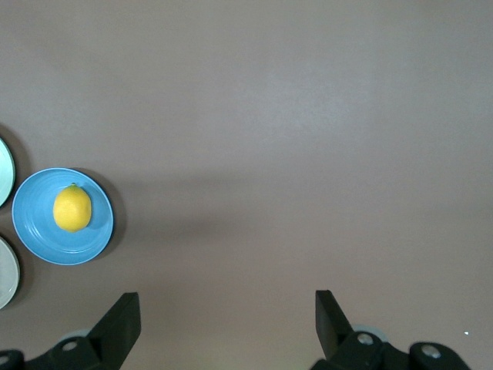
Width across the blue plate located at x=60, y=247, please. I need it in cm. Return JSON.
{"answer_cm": 19.0}

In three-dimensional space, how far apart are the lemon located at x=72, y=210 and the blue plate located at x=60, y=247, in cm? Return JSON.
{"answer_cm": 12.0}

